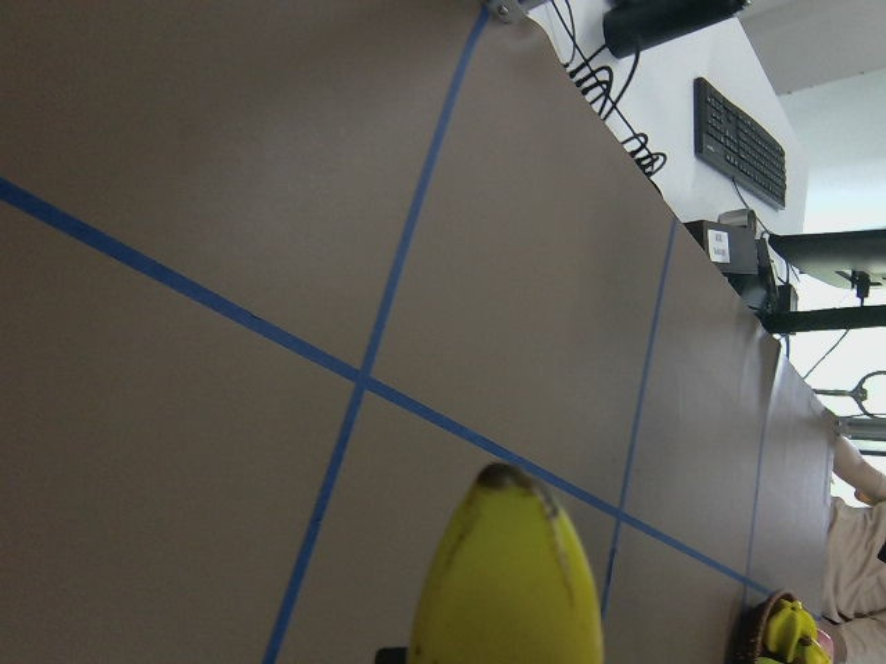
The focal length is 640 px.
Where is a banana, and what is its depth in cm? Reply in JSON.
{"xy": [508, 594], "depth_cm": 12.5}
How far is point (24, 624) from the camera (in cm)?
31.5
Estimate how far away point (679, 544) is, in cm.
78.1
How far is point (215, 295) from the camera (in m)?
0.39
